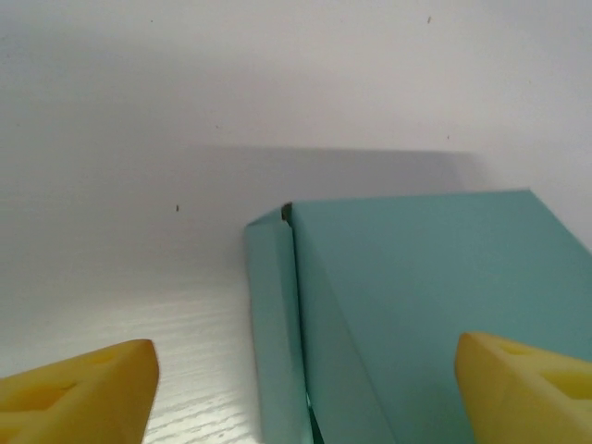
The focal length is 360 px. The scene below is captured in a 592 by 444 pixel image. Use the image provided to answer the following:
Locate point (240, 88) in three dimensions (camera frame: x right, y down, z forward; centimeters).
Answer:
(-2.4, -6.1, 16.5)

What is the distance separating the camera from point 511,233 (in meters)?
0.162

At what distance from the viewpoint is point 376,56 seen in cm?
20.3

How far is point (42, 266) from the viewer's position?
128 millimetres

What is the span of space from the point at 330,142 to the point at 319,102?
2.1 cm

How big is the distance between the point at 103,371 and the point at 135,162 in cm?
9.1

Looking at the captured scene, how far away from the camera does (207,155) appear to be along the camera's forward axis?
157mm

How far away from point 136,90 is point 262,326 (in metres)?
0.109

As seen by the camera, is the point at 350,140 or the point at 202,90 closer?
the point at 202,90

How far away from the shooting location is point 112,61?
14.1cm

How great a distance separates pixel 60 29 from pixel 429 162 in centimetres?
19.2

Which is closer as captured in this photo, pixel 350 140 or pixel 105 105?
pixel 105 105

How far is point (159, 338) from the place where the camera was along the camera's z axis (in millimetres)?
144

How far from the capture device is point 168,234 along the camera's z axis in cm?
14.8

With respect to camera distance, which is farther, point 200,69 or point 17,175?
point 200,69

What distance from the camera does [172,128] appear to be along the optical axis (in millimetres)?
150

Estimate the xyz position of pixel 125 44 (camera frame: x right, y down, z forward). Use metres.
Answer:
(-0.067, -0.071, 0.143)
